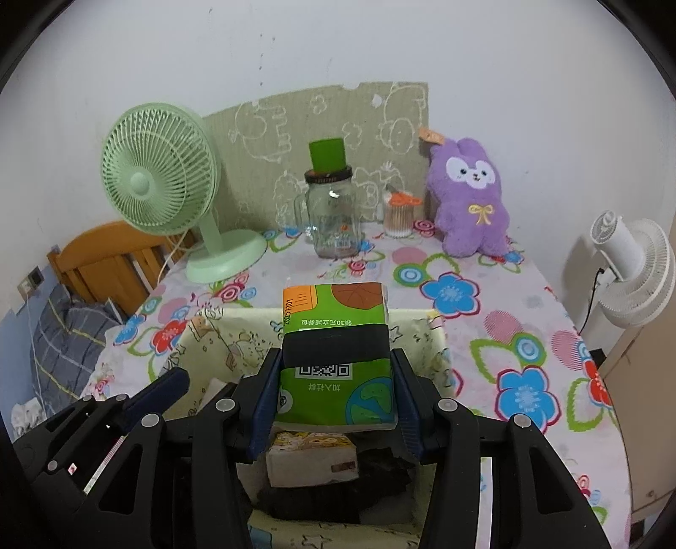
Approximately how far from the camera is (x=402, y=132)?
1.321 feet

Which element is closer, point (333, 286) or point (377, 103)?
point (333, 286)

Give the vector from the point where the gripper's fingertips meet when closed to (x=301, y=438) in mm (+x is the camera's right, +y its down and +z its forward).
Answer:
(-21, 50, 4)

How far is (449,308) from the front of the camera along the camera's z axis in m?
0.30

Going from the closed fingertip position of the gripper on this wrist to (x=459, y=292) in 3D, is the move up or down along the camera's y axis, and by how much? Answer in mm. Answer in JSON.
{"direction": "up", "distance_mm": 33}

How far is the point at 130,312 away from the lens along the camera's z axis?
29.47 inches

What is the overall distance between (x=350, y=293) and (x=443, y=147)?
0.40 m

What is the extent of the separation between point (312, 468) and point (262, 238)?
0.44 metres

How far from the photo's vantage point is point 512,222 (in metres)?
0.48

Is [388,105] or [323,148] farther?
[388,105]

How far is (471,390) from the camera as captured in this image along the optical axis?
0.694 feet

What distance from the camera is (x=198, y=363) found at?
0.608 ft

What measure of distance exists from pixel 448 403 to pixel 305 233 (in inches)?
18.47

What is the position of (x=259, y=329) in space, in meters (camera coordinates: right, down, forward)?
(-0.060, 0.031, 0.196)

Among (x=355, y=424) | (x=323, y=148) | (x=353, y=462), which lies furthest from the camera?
(x=323, y=148)

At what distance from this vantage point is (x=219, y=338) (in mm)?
210

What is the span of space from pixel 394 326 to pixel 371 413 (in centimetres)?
9.3

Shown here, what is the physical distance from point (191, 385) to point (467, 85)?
1.942ft

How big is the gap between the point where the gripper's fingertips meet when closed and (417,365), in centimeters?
8.7

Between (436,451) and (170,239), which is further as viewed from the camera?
(170,239)

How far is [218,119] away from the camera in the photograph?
400mm

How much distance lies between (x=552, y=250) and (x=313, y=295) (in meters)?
0.69

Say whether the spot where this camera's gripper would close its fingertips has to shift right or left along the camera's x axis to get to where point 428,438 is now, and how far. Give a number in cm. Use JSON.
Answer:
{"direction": "right", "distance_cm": 2.7}

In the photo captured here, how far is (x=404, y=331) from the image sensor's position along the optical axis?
179 millimetres

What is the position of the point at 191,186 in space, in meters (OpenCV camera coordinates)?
(-0.194, -0.139, 0.291)

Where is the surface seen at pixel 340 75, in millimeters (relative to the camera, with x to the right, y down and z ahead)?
(8, -377, 343)

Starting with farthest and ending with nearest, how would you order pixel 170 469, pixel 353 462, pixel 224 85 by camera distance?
1. pixel 224 85
2. pixel 353 462
3. pixel 170 469
